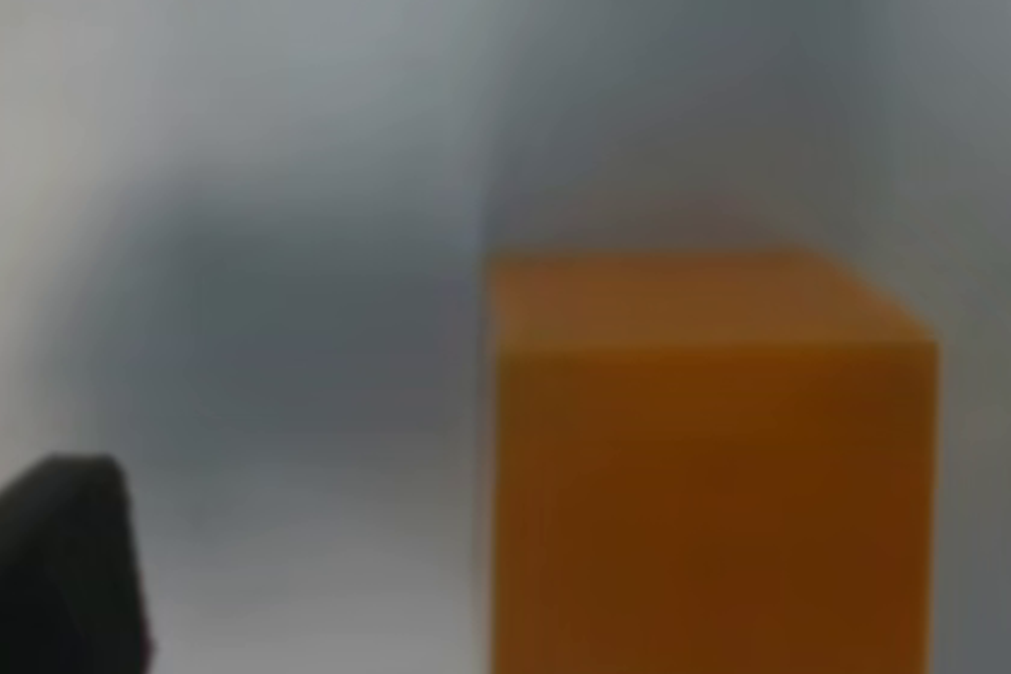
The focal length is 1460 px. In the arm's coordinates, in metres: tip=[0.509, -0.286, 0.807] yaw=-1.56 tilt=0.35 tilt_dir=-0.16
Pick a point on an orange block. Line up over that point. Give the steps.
Orange block: at (718, 417)
Spot straight below the gripper: (625, 490)
Gap right in the image: about 0.008 m
Gap up in the image: about 0.007 m
Image right, in the arm's axes = (cos(yaw), sin(yaw)) = (cos(-1.56), sin(-1.56)) = (0.011, -1.000)
Image up, in the arm's axes = (-sin(yaw), cos(yaw)) = (1.000, 0.011)
Move = gap right * image right + gap up * image up = 0.008 * (0.011, -1.000) + 0.007 * (1.000, 0.011) = (0.007, -0.008) m
Target = tip + move = (0.509, -0.286) + (0.007, -0.008) = (0.516, -0.294) m
Length of the move = sqrt(0.007^2 + (-0.008)^2) = 0.011 m
Lined up to begin with (within 0.02 m)? 0.011 < 0.02, so yes
